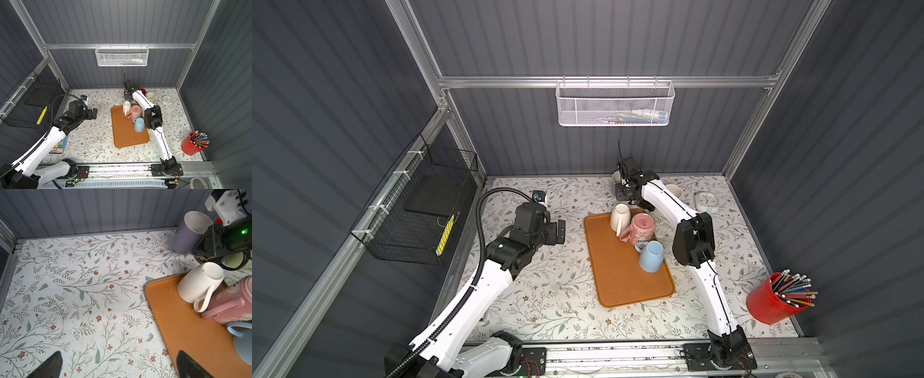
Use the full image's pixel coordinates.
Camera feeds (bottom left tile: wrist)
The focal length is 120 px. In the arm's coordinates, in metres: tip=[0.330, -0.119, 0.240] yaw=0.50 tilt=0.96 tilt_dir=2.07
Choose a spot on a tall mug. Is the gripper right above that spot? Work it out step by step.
Tall mug: pixel (185, 237)
Spot straight below the gripper: (118, 358)
Error right in the image ≈ 0.201 m
Error up in the image ≈ 0.291 m
Image right, in the arm's axes = (cos(yaw), sin(yaw)) = (cos(0.50), sin(0.50)) = (0.878, 0.479)
Image up, in the arm's axes = (-sin(yaw), cos(yaw)) = (-0.479, 0.878)
Move = error right * image right + error up * image up = 0.201 * (0.878, 0.479) + 0.291 * (-0.479, 0.878) = (0.037, 0.352) m
Goal = tip + move = (0.330, -0.119) + (0.037, 0.352) = (0.367, 0.233) m
Distance to move = sqrt(0.037^2 + 0.352^2) = 0.354 m
Lined up (within 0.02 m)? 0.354 >= 0.02, so no
